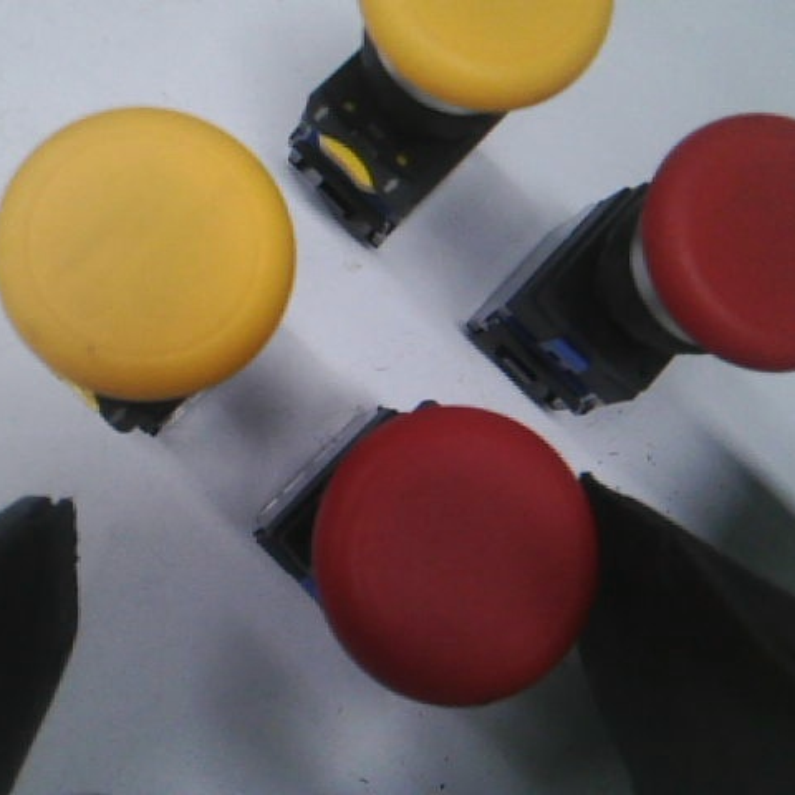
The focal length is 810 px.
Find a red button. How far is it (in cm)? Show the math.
Pixel: (456, 555)
Endpoints: (454, 406), (454, 706)
Apparent size = 706 - 406 = 300 px
Actual size ≈ 3.8 cm
Distance from the camera = focal length * actual size / apparent size = 810 * 3.8 / 300 = 10.3 cm
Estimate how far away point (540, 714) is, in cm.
17.9
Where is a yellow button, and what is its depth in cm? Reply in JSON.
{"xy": [144, 252], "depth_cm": 10.2}
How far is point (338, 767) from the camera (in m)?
0.171
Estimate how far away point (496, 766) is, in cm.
17.6
